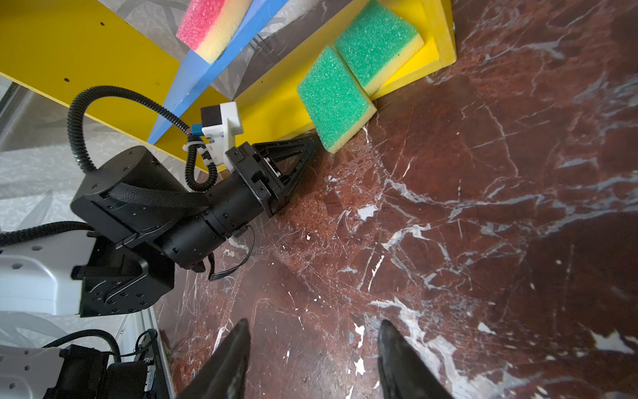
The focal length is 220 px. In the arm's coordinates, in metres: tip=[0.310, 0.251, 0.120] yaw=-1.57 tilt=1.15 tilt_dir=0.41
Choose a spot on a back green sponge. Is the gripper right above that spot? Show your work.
Back green sponge: at (337, 104)
Spot straight below the gripper: (408, 333)
Gap right in the picture ≈ -0.020 m
Gap up in the picture ≈ 0.222 m
Picture right, in the arm's axes = (cos(yaw), sin(yaw)) = (cos(-1.57), sin(-1.57)) = (0.001, -1.000)
Picture up, in the arm's axes = (-sin(yaw), cos(yaw)) = (1.000, 0.001)
Move = gap right × picture right + gap up × picture up = -0.020 × (0.001, -1.000) + 0.222 × (1.000, 0.001) = (0.222, 0.020) m
Target = tip + move = (0.310, 0.251) + (0.222, 0.020) = (0.532, 0.271) m
Distance to move = √(0.222² + 0.020²) = 0.223 m
Lined up (within 0.02 m)? 0.223 ≥ 0.02, so no
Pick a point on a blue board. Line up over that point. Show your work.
Blue board: at (196, 75)
Spot straight below the gripper: (408, 333)
Gap right in the picture ≈ -0.166 m
Gap up in the picture ≈ 0.288 m
Picture right, in the arm's axes = (cos(yaw), sin(yaw)) = (cos(-1.57), sin(-1.57)) = (0.001, -1.000)
Picture up, in the arm's axes = (-sin(yaw), cos(yaw)) = (1.000, 0.001)
Move = gap right × picture right + gap up × picture up = -0.166 × (0.001, -1.000) + 0.288 × (1.000, 0.001) = (0.288, 0.166) m
Target = tip + move = (0.310, 0.251) + (0.288, 0.166) = (0.598, 0.417) m
Distance to move = √(0.288² + 0.166²) = 0.332 m
Lined up before the move (within 0.02 m)? 0.332 ≥ 0.02, so no
